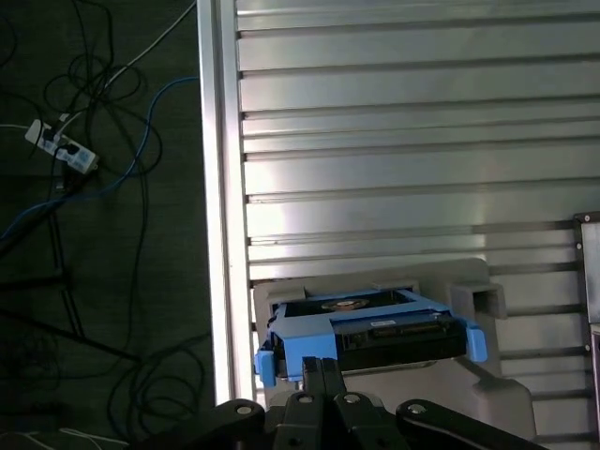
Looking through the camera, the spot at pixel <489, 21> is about 35.5 cm away.
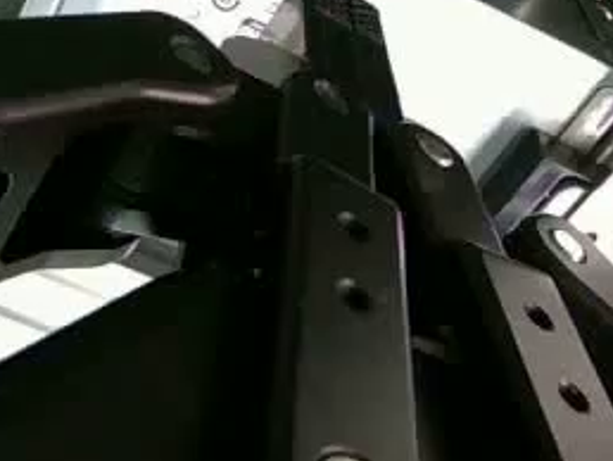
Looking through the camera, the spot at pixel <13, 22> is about 9.9 cm away.
